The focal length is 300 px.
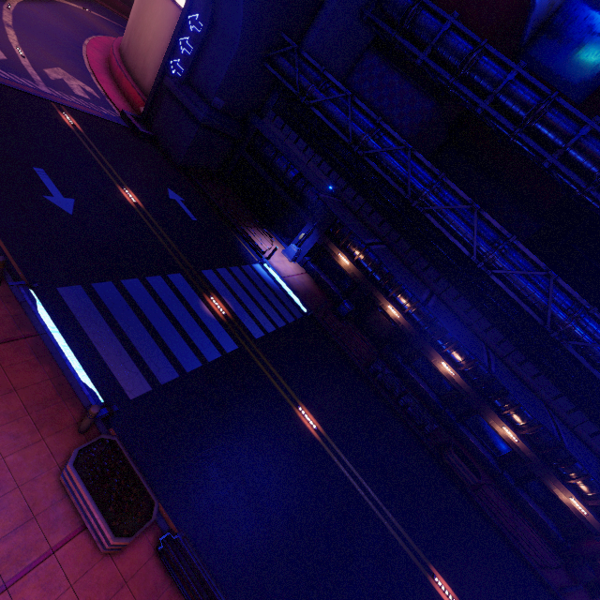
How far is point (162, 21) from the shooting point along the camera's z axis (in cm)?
2175

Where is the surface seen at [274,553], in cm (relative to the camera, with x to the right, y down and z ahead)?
(-73, 722, 854)

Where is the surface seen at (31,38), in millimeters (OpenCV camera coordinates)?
(-18816, -18290, 21016)

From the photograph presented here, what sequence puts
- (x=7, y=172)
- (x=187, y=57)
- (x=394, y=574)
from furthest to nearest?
(x=187, y=57)
(x=7, y=172)
(x=394, y=574)

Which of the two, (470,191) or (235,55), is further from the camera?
(470,191)

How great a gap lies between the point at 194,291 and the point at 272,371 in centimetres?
518

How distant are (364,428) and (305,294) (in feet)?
30.0

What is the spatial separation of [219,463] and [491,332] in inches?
663

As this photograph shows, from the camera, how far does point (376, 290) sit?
20.8m

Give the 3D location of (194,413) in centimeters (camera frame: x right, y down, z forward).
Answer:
(-347, 375, 987)

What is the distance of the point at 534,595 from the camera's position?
14.5m

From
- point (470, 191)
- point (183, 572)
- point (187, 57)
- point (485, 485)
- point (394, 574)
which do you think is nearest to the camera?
point (183, 572)

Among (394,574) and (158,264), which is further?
(158,264)

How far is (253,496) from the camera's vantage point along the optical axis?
30.4ft

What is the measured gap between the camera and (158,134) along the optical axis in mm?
22031

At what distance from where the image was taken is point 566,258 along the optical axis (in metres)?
32.8

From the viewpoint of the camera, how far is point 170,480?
8.14m

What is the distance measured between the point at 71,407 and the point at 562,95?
35.9 m

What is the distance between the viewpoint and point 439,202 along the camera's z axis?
17.0m

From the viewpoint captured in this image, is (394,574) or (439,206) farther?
(439,206)

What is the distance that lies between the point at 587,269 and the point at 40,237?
45.5 meters

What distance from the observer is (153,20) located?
883 inches

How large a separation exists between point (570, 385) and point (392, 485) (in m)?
13.0
